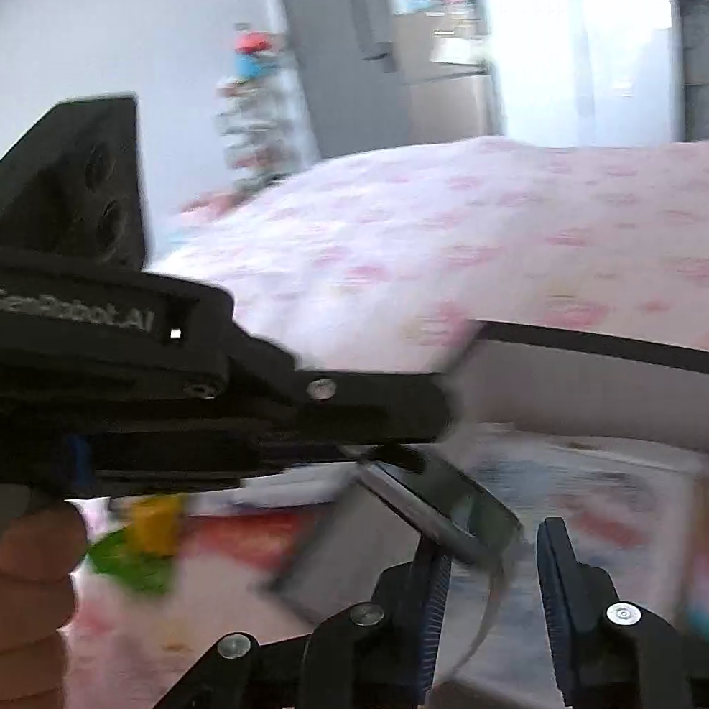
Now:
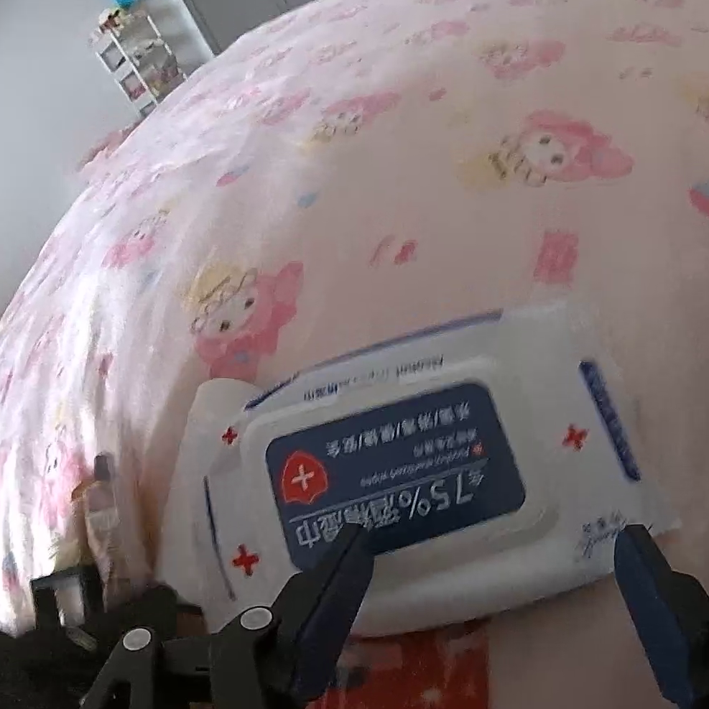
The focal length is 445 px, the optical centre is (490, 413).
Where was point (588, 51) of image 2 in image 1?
[511, 254]
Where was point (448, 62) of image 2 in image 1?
[430, 251]
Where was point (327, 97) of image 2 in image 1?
[359, 259]
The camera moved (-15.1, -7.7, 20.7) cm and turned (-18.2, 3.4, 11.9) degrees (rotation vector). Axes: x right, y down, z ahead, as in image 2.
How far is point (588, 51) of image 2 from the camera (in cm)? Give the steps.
Same point in image 1: (511, 254)
Lens distortion: too large to triangulate
Depth by eye: about 27.9 cm
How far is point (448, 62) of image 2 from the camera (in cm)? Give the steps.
Same point in image 1: (430, 251)
Lens distortion: too large to triangulate
Depth by eye: about 30.4 cm
